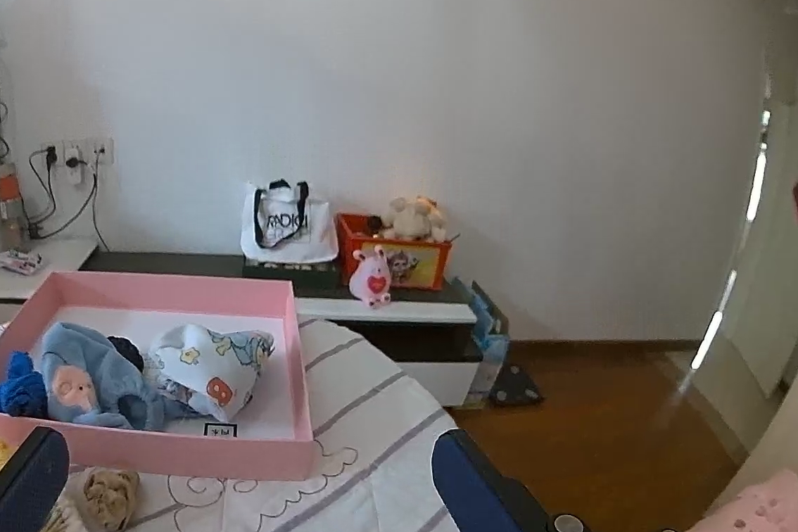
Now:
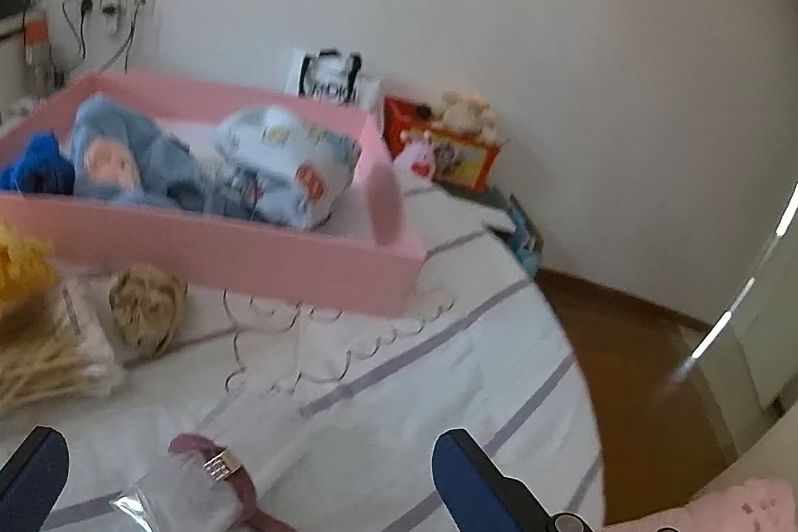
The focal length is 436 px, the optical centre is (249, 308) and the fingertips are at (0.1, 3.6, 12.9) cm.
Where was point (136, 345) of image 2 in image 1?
[104, 526]
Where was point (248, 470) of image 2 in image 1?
out of view
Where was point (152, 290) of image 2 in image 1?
[110, 489]
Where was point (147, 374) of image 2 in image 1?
out of view
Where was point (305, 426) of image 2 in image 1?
out of view
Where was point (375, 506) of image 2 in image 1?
out of view
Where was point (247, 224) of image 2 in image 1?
[176, 431]
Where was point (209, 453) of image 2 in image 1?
out of view
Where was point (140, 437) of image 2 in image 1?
out of view
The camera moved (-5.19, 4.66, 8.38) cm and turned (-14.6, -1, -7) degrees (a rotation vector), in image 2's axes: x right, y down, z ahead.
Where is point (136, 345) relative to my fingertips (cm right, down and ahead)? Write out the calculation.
Same point in image 1: (104, 526)
Lens distortion: too large to triangulate
Depth by eye: about 19.7 cm
Right of the camera = (x - centre x) * depth / focal length = (136 - 249) * 19.7 / 436 = -5.1 cm
Down from the camera = (y - centre y) * depth / focal length = (345 - 308) * 19.7 / 436 = 1.7 cm
Offset = (right, down, depth) - fingertips = (-5.1, 1.7, 19.7) - (0.1, 3.6, 12.9) = (-5.2, -1.9, 6.8) cm
Between the fingers? no
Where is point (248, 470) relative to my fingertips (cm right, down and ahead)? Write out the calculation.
Same point in image 1: out of view, so can't triangulate
Depth by eye: about 16.0 cm
Right of the camera: about 0.0 cm
Down from the camera: about 6.2 cm
Offset = (right, down, depth) - fingertips = (0.0, 6.2, 16.0) - (0.1, 3.6, 12.9) = (-0.1, 2.6, 3.1) cm
Between the fingers? no
